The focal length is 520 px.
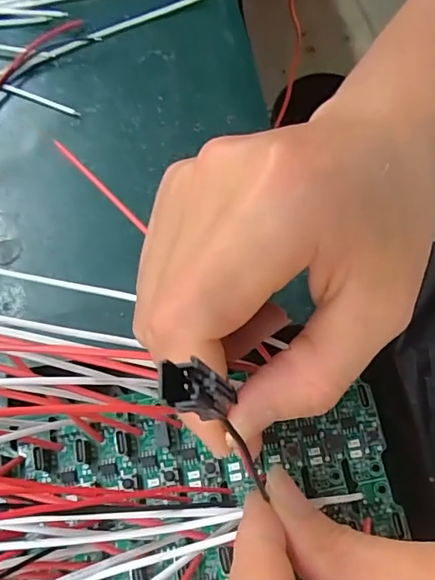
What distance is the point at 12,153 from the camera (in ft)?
0.864

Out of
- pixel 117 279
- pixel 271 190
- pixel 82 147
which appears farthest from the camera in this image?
pixel 82 147

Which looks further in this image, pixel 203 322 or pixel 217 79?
pixel 217 79

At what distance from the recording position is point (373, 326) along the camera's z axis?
0.132 meters

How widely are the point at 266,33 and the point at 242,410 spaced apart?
1.587 m

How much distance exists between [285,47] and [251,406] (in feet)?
5.201

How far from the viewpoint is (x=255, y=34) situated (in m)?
1.528

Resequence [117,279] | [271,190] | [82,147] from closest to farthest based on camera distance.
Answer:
[271,190]
[117,279]
[82,147]

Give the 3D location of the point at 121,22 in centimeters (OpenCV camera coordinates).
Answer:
(-5.0, -13.8, 29.1)

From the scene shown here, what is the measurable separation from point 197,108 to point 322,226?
0.173 m

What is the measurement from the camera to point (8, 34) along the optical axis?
0.294 meters

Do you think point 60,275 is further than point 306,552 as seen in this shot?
Yes

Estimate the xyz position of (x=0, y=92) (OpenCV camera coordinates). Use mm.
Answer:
(-109, -98, 279)

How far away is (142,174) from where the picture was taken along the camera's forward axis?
255mm

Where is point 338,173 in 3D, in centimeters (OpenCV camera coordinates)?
(2.7, -2.5, 11.9)

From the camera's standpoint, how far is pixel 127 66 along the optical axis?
0.282 meters

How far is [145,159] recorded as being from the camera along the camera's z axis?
258mm

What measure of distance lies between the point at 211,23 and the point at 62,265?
0.153m

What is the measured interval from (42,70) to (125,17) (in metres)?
0.052

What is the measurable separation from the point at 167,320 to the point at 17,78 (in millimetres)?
222

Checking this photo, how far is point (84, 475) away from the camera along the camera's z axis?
17.7cm

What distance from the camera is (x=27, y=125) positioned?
0.882ft
